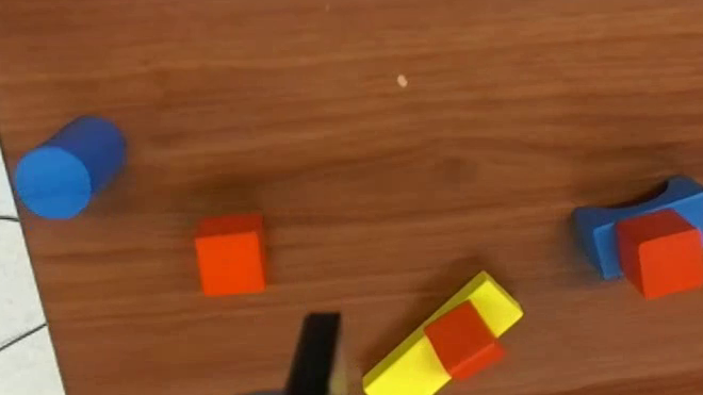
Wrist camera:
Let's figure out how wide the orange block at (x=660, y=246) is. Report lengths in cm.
~4 centimetres.
